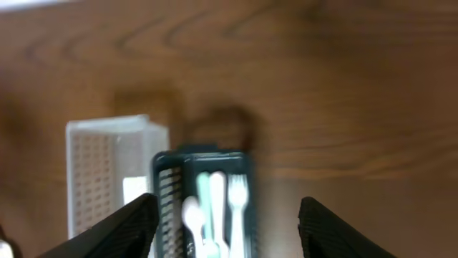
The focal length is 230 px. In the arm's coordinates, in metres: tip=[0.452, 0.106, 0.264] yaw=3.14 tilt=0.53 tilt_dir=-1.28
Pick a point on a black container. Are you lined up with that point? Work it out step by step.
Black container: pixel (166, 188)
Where the gripper would land: (256, 164)
Offset right in the picture ~ -0.125 m
Offset up in the picture ~ -0.032 m
Picture right, in the arm's axes = (cos(yaw), sin(yaw)) = (cos(3.14), sin(3.14)) = (-1.000, 0.002)
Picture up, in the arm's axes = (-sin(yaw), cos(yaw)) = (-0.002, -1.000)
Move = offset right * picture right + offset up * picture up = -0.125 * (-1.000, 0.002) + (-0.032) * (-0.002, -1.000) = (0.125, 0.032) m
Goal = tip + move = (0.452, 0.106) + (0.125, 0.032) = (0.577, 0.138) m
Length of the move = sqrt(0.125**2 + 0.032**2) = 0.129 m
Lined up (within 0.02 m)? 0.129 >= 0.02, so no
